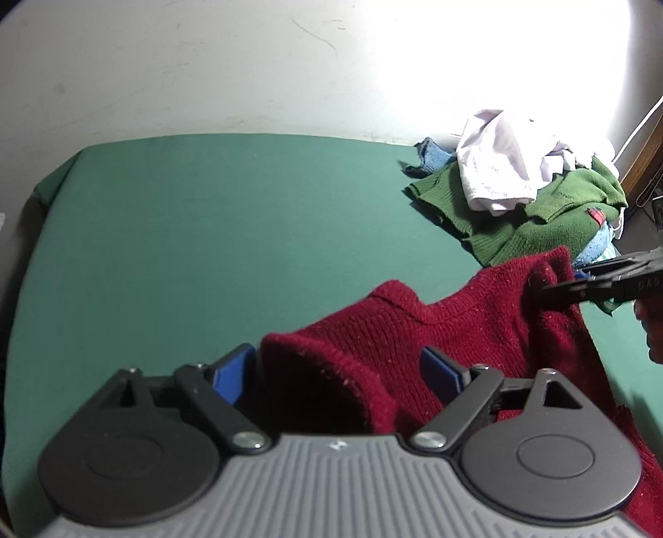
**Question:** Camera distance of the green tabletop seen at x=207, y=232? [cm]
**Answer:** 20.6cm

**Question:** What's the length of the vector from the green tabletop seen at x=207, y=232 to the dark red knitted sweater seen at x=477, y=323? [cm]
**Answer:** 20.6cm

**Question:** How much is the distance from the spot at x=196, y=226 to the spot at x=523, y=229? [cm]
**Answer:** 29.6cm

